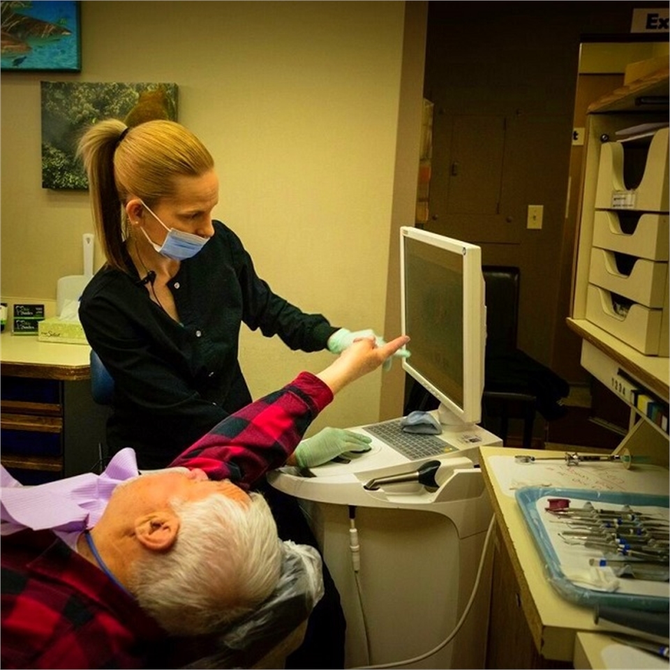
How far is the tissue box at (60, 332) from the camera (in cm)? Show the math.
Opposite edges: (38, 329), (85, 333)
Physical size ≈ 16.8 cm
Apparent size = sqrt((85 - 38)^2 + (333 - 329)^2) = 47 px
Focal length ≈ 700 px
Depth = focal length * physical size / apparent size = 700 * 16.8 / 47 = 250.2 cm
